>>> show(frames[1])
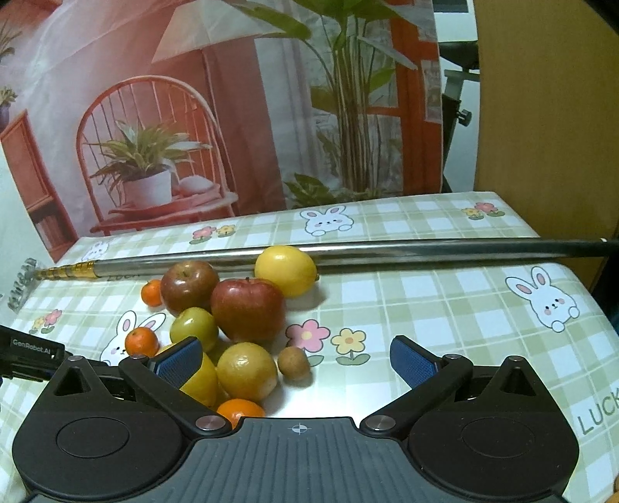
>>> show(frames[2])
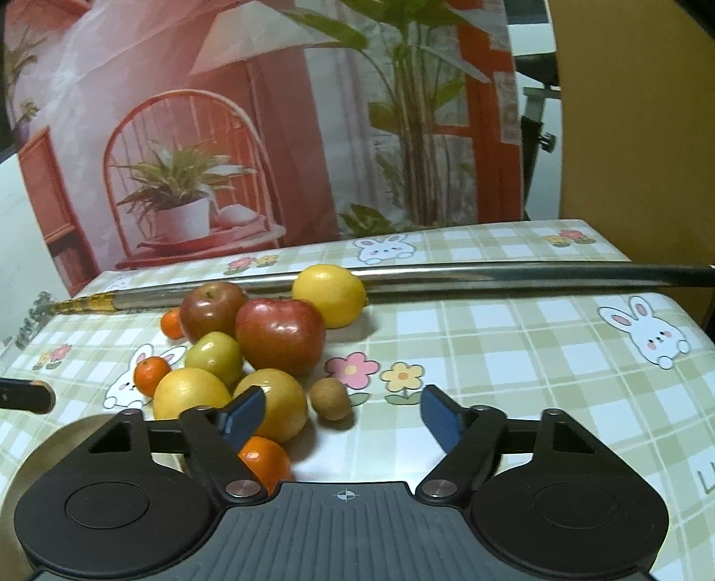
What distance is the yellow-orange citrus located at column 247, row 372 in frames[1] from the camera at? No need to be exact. It's roughly 8 inches from the lens.
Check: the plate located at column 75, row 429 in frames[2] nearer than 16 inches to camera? Yes
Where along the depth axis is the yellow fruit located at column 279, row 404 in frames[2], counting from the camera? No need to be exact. About 7 inches from the camera.
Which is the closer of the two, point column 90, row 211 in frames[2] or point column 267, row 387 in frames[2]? Point column 267, row 387 in frames[2] is closest.
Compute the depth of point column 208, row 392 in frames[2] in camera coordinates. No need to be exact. Looks like 8 inches.
